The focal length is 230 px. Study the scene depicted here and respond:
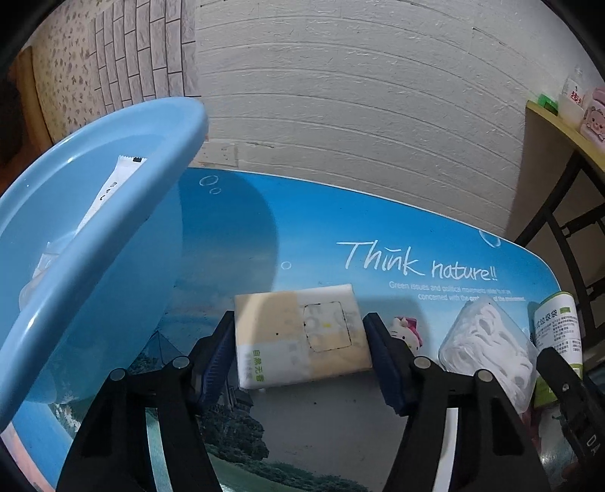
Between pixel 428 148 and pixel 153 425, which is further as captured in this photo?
pixel 428 148

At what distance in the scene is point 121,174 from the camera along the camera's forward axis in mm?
144

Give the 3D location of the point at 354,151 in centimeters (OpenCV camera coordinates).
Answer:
(14.6, -29.1, 58.5)

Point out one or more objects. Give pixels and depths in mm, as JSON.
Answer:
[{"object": "long white packet", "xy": [110, 189], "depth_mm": 136}, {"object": "table", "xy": [235, 242], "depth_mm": 164}, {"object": "tissue pack", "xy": [301, 337], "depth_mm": 101}, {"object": "blue tub", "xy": [114, 235], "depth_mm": 39}]

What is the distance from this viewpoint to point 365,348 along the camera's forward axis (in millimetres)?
100

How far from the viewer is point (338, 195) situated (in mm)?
208

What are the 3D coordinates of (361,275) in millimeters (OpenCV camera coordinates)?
(40, 13, 153)

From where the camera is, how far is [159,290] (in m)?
0.102

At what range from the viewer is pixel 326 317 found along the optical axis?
0.108 meters

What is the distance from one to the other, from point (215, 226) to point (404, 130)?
54.6 cm

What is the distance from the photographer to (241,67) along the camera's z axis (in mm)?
454

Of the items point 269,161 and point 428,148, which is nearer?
point 428,148

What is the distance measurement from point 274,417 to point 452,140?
26.08 inches

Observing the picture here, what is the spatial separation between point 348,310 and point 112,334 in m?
0.108

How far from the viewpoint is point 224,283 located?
143mm

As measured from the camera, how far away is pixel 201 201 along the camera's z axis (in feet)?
0.633

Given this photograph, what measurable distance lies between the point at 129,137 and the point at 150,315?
0.159 meters

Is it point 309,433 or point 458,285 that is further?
point 458,285
